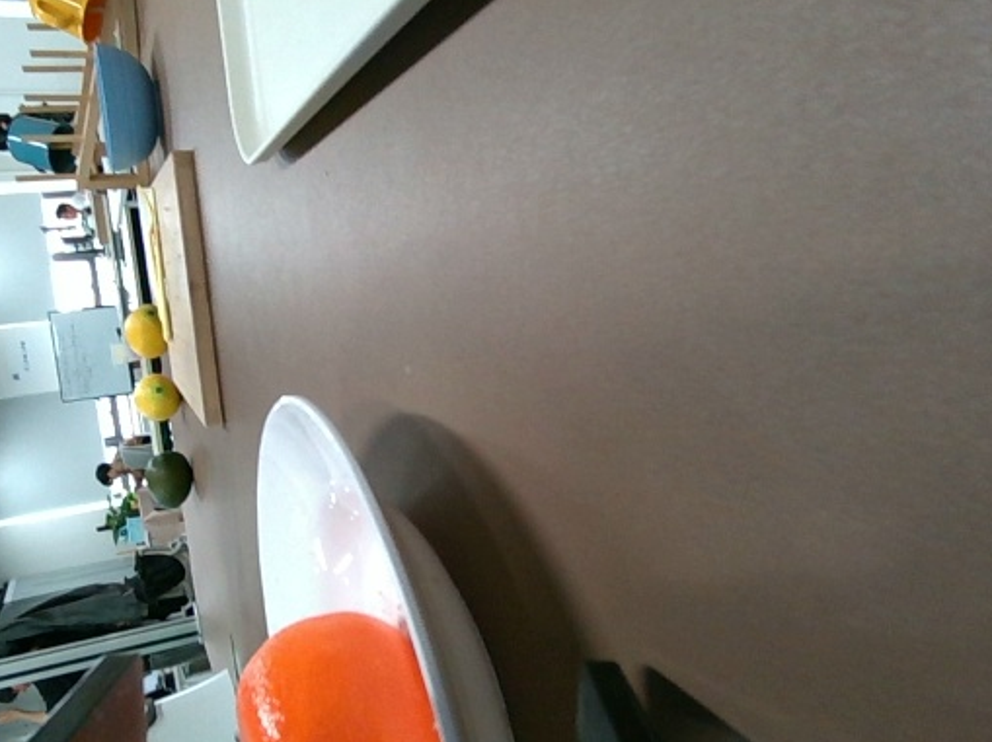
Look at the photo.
How far do I need to slide sideways to line up with the orange at (342, 733), in cm? -> 1.0 cm left
vertical gripper-frame offset to the orange at (342, 733), in cm? -> 3.5 cm down
Please tell me the depth of the orange at (342, 733) as seen from the camera. (in cm) -> ~20.5 cm
Before approaching the plate at (460, 713), how far must I move horizontally and vertically to be lined up, in cm? -> 1.9 cm right, 0.2 cm down
